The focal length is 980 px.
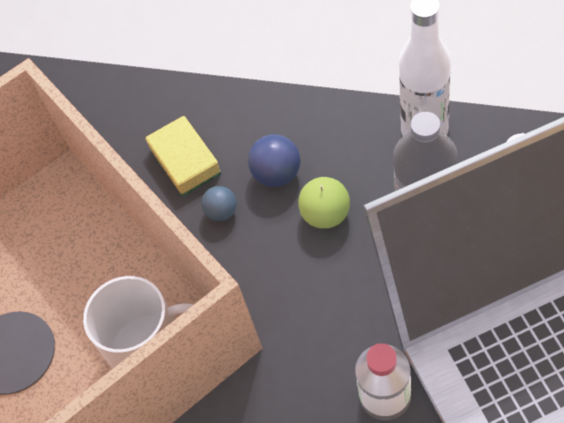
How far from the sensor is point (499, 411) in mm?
1040

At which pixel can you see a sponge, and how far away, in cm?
[183,156], 123.3 cm

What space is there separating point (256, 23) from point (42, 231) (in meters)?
1.162

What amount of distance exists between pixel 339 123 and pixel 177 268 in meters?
0.283

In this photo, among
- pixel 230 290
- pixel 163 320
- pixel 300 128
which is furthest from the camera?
pixel 300 128

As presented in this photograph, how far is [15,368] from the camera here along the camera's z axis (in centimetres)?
114.2

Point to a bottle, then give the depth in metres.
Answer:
[383,382], 0.988 metres

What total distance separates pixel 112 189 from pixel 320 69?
3.493 ft

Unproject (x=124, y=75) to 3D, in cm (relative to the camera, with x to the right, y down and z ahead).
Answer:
(-21.5, -18.6, 134.8)

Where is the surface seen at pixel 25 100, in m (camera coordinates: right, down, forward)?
(-0.306, -0.132, 1.182)

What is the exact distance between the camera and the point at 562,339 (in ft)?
3.508

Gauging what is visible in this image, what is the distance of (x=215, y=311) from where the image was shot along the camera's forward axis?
983 millimetres

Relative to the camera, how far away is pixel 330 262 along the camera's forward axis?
1167 mm

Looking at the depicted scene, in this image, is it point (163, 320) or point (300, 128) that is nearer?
point (163, 320)

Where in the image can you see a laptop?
(548, 272)

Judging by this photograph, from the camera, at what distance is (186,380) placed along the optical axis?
3.427 feet

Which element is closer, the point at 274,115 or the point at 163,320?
the point at 163,320

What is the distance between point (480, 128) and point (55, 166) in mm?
548

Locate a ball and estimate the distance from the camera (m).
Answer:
(274, 160), 1.178 m

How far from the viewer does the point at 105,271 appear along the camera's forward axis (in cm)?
119.6

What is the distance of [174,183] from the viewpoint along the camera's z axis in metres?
1.244
